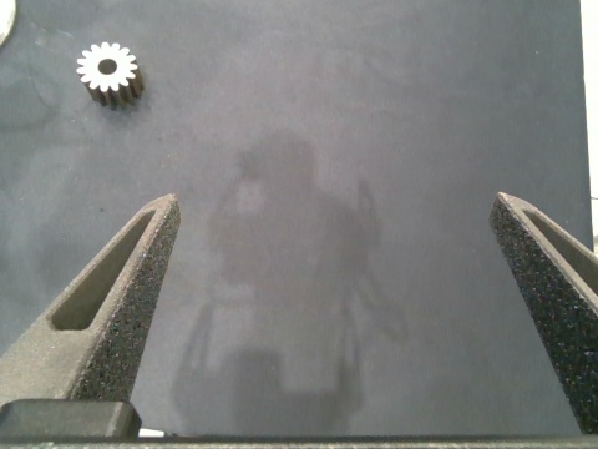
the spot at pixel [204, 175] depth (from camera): 0.318m
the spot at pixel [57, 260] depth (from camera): 0.285m
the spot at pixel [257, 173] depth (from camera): 0.325m
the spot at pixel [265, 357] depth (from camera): 0.290m
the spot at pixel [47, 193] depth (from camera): 0.296m
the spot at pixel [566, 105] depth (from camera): 0.392m
